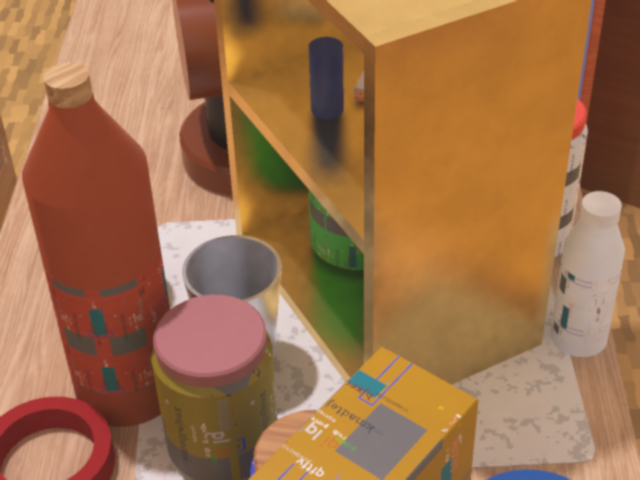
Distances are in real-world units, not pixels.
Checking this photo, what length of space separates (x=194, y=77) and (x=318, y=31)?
5.38 inches

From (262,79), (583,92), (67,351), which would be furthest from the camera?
(583,92)

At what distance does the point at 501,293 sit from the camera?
95.1 cm

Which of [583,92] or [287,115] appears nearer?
[287,115]

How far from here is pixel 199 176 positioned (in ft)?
3.883

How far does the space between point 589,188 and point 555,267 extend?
5.143 ft

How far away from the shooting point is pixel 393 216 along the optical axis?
0.833 metres

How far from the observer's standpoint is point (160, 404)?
0.896 metres

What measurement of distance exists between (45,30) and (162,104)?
6.507ft

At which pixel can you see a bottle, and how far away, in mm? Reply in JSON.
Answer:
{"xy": [98, 247], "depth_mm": 839}

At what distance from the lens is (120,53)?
1.377 metres

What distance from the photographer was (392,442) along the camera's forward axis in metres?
0.615

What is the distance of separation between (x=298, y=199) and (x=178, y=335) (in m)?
0.293

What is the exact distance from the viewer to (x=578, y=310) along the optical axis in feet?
3.211

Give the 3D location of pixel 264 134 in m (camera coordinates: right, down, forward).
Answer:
(-0.045, -0.085, 0.969)

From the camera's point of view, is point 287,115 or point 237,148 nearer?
point 287,115

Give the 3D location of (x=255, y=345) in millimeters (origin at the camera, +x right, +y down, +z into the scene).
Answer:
(-46, 76, 860)

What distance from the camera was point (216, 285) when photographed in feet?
3.265
